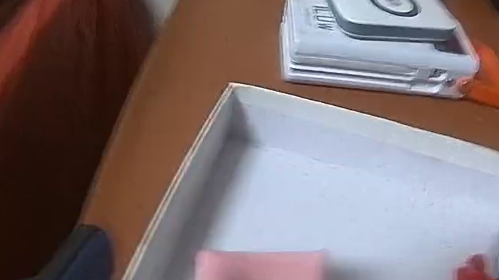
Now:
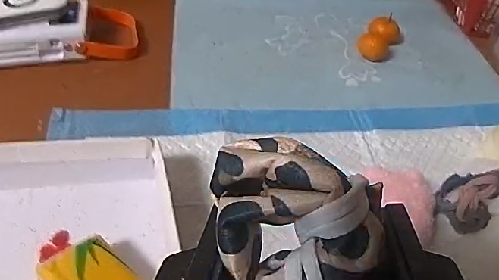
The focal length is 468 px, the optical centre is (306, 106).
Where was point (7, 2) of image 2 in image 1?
[378, 4]
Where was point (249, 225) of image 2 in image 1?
moved
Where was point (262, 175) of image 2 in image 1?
moved
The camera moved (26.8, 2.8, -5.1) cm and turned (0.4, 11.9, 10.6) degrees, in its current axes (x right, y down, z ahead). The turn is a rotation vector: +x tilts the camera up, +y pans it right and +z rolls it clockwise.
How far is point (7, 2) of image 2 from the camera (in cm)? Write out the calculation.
Same point in image 1: (378, 4)
Lens distortion: too large to triangulate
Estimated depth: about 39.4 cm
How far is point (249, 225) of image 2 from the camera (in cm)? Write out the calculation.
Same point in image 1: it moved, so can't triangulate
Estimated depth: about 9.2 cm
